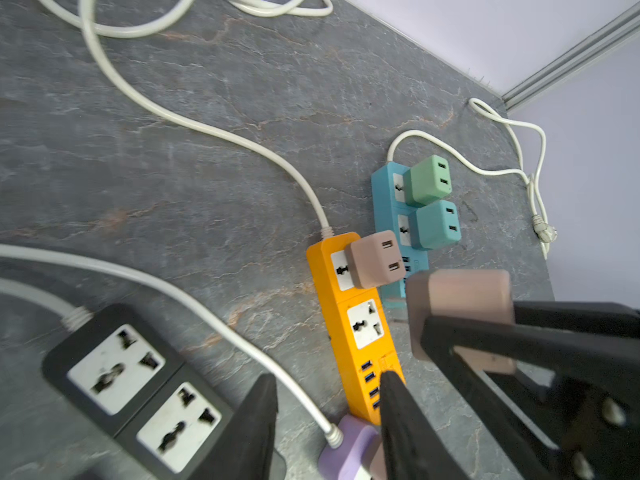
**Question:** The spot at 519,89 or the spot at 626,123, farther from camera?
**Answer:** The spot at 519,89.

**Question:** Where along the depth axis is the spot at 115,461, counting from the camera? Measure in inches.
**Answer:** 6.8 inches.

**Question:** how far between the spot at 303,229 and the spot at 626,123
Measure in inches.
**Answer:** 25.5 inches.

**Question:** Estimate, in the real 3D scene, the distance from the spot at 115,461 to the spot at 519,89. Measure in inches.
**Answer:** 35.0 inches.

